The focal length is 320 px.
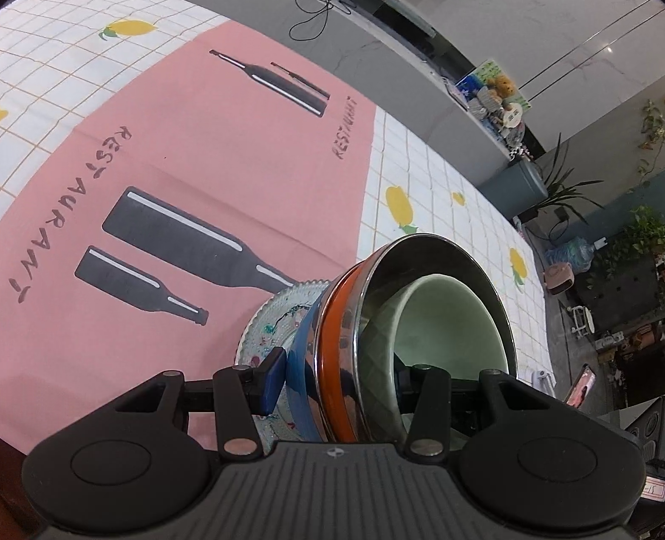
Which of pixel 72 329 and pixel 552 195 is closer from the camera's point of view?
pixel 72 329

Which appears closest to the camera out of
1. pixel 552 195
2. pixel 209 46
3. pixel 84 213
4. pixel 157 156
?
pixel 84 213

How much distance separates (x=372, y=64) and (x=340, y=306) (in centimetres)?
144.4

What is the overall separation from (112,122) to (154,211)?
0.352ft

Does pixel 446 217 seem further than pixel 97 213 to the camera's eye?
Yes

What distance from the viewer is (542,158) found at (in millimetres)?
1625

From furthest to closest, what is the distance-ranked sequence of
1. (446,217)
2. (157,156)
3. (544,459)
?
(446,217) > (157,156) > (544,459)

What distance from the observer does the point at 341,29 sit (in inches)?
42.56

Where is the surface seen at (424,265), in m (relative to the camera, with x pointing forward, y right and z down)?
(0.170, 0.051, -0.003)

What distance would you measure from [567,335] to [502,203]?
134.7 centimetres

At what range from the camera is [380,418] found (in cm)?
10.0

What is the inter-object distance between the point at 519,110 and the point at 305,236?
1742mm

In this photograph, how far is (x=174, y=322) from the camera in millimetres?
188

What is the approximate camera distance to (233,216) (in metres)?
0.246

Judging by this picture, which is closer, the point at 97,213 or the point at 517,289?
the point at 97,213

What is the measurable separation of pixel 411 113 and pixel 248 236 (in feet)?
4.675

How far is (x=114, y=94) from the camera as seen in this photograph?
0.216 metres

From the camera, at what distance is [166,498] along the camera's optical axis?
0.040 m

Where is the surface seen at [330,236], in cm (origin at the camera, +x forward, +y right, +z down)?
(29.9, -0.2, -3.2)

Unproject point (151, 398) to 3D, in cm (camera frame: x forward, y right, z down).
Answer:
(8.1, -5.6, 3.9)

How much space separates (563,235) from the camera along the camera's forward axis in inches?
81.39

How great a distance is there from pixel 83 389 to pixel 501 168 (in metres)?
1.854

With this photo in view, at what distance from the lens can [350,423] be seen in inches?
3.93
